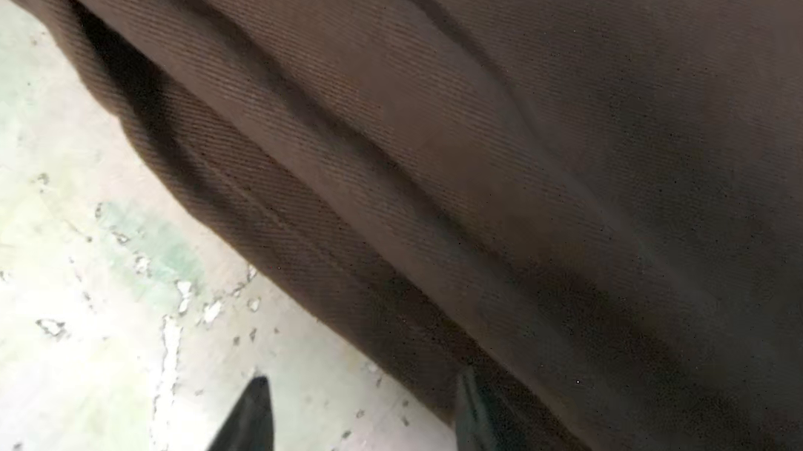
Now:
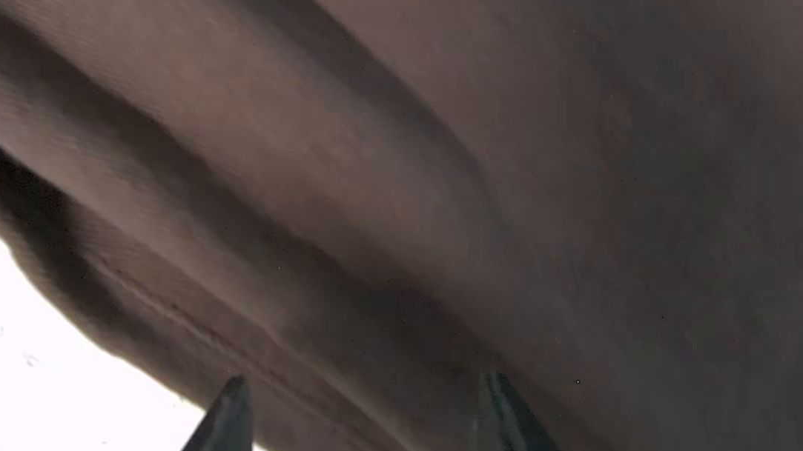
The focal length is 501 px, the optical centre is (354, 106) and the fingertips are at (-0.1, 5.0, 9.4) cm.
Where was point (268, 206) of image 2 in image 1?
[328, 99]
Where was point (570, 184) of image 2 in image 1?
[589, 98]
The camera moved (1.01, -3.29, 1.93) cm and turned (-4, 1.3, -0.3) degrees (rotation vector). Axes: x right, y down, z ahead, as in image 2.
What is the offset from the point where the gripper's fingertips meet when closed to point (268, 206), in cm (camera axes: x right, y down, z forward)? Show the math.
In image 1: (328, 99)
Lens distortion: small
Without the rotation = (328, 99) rotated by (4, -1.3, 0.3) degrees = (317, 64)
Shift in y = 64 − 206 = -142 px
Pixels from centre = 64 − 106 = -42 px
Depth = (focal length × move down − pixels from centre × move ahead) / shift = (501 × (-3.29) − (-42) × 1.93) / (-142) = (-1648.29 − (-81.06)) / (-142) = -1567.23 / (-142) = 11.0 cm
Right of the camera = (x − centre x) × depth / focal length = (268 − 354) × 11.0 / 501 = -1.9 cm
Down from the camera = (y − centre y) × depth / focal length = (206 − 106) × 11.0 / 501 = 2.2 cm
From the fingertips = (right, down, depth) − fingertips = (-1.9, 2.2, 11.0) − (-0.1, 5.0, 9.4) = (-1.8, -2.8, 1.6) cm
Between the fingers? no
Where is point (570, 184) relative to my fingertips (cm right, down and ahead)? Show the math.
In image 1: (589, 98)
Lens distortion: small
Without the rotation = (589, 98) rotated by (4, -1.3, 0.3) degrees = (576, 64)
Shift in y = 64 − 184 = -120 px
Pixels from centre = 64 − 106 = -42 px
Depth = (focal length × move down − pixels from centre × move ahead) / shift = (501 × (-3.29) − (-42) × 1.93) / (-120) = (-1648.29 − (-81.06)) / (-120) = -1567.23 / (-120) = 13.1 cm
Right of the camera = (x − centre x) × depth / focal length = (570 − 354) × 13.1 / 501 = 5.6 cm
Down from the camera = (y − centre y) × depth / focal length = (184 − 106) × 13.1 / 501 = 2.0 cm
From the fingertips = (right, down, depth) − fingertips = (5.6, 2.0, 13.1) − (-0.1, 5.0, 9.4) = (5.7, -3.0, 3.7) cm
Between the fingers? no
